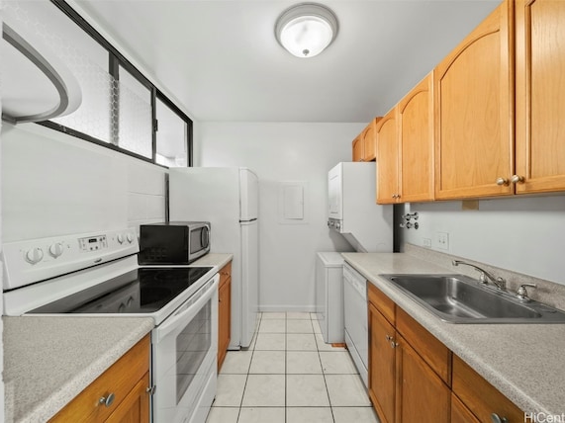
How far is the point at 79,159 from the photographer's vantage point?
4.30 ft

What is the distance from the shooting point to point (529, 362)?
2.15ft

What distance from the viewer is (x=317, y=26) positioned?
1423mm

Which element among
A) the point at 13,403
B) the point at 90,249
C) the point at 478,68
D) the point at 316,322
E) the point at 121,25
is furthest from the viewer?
the point at 316,322

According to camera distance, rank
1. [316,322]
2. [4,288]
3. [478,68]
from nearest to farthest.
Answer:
[4,288], [478,68], [316,322]

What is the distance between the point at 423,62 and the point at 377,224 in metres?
1.39

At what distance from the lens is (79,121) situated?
57.4 inches

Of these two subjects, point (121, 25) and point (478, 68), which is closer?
point (478, 68)

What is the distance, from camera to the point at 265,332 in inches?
100

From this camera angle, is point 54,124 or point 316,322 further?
point 316,322

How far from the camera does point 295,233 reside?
3.05 meters

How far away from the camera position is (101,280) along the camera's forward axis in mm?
1348

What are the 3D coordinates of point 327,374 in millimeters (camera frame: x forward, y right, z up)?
(1896, 355, -1285)

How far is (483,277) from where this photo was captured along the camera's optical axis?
134 centimetres

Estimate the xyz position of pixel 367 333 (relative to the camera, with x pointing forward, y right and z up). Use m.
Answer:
(1.61, 0.58, -0.82)

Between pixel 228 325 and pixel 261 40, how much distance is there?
2.22 metres

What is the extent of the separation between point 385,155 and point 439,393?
1.70 metres

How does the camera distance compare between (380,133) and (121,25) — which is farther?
(380,133)

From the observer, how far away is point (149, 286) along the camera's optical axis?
4.35 feet

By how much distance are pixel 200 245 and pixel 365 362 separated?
1.52m

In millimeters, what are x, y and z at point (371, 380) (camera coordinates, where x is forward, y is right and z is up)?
(1560, 585, -1108)

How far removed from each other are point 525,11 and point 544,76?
0.92ft

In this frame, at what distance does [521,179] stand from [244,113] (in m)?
2.54
